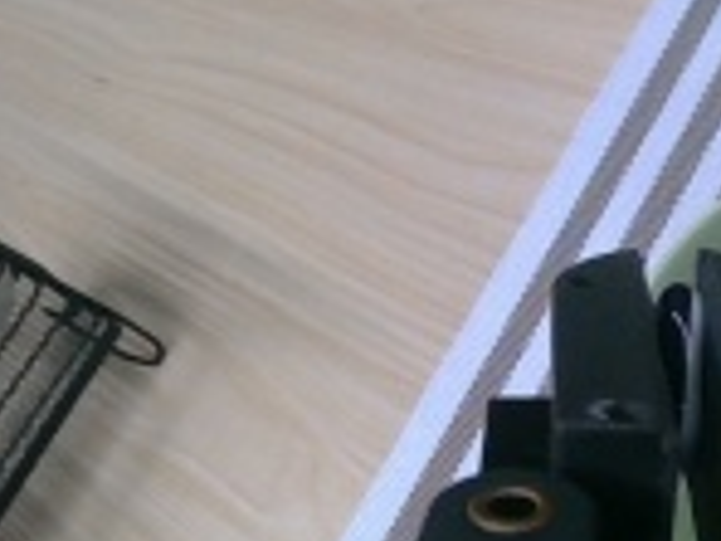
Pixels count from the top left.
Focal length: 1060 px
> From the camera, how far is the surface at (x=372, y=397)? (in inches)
It's roughly 13.9 inches from the lens.
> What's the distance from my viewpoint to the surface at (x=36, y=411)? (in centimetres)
Its depth is about 44.6 centimetres.
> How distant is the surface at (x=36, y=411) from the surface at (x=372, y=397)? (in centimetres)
The distance is about 16.0 centimetres.
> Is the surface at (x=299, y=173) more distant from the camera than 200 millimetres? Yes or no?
Yes.
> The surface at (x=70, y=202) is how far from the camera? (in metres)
It's 0.506 metres away.
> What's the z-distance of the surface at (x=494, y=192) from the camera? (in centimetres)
It's roughly 35.9 centimetres from the lens.
